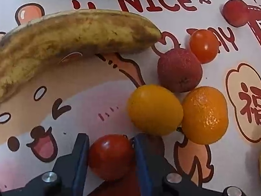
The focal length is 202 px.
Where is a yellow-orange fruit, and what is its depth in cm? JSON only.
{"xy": [155, 109], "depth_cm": 11.6}
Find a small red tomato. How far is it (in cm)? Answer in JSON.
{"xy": [110, 157], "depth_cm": 10.6}
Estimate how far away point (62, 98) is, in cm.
13.9
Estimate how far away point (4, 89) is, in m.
0.114
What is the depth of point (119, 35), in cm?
13.4
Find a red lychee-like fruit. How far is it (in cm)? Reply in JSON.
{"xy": [179, 69], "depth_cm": 13.1}
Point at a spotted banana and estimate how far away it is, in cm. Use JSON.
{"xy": [56, 47], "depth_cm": 12.3}
